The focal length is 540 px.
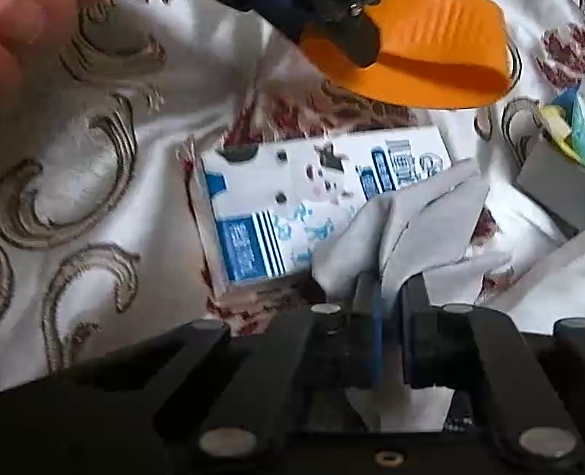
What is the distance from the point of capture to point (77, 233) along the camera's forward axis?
176mm

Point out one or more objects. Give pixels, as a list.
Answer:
- grey cloth (396,219)
- blue-and-white carton (294,205)

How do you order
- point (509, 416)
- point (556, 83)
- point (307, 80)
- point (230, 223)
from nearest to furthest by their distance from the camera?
point (509, 416) < point (230, 223) < point (307, 80) < point (556, 83)

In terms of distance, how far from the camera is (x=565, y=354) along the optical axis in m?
0.08

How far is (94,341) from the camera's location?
163mm

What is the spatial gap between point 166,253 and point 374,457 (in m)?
0.14

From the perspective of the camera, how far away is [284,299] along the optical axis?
20.5 cm

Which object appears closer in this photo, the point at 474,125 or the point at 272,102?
the point at 272,102

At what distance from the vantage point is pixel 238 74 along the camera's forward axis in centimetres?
24.3

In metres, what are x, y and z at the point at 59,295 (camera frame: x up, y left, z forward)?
(-0.020, 0.077, 0.165)

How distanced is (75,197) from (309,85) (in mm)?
129

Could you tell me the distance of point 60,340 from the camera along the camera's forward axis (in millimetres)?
159

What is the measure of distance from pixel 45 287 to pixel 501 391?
14.5 centimetres

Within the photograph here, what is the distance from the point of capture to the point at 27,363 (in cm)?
15.0

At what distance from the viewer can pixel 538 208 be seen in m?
0.31

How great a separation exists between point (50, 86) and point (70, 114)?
17mm

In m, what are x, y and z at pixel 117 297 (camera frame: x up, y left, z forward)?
(-0.021, 0.059, 0.173)

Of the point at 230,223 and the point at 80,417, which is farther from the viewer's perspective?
the point at 230,223
